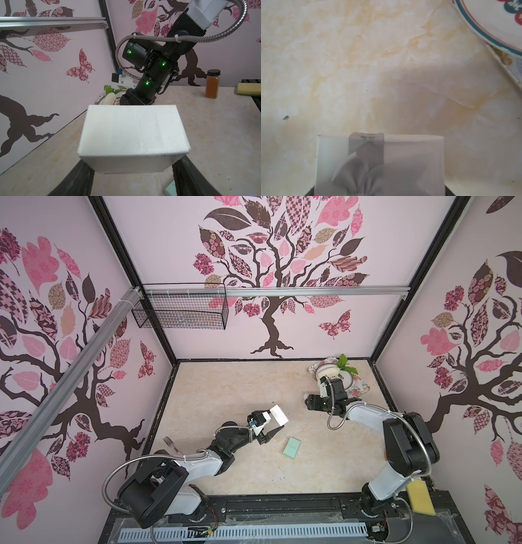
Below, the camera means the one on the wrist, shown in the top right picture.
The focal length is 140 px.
1. gripper to the plate at (519, 33): go left or go right?
right
2. Tell me whether the jaws would still fall short of the plate at (519, 33) once pushed 2 in along their axis. (yes/no)
yes
